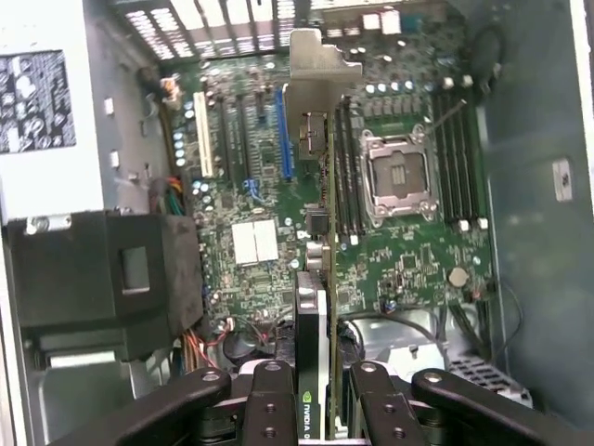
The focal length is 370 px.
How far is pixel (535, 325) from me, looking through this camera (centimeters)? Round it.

33

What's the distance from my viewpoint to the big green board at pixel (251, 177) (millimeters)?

383

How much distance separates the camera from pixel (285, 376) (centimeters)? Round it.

10

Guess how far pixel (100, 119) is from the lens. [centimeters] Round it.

25

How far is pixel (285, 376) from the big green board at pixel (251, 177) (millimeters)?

301

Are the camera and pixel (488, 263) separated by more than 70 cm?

Nope

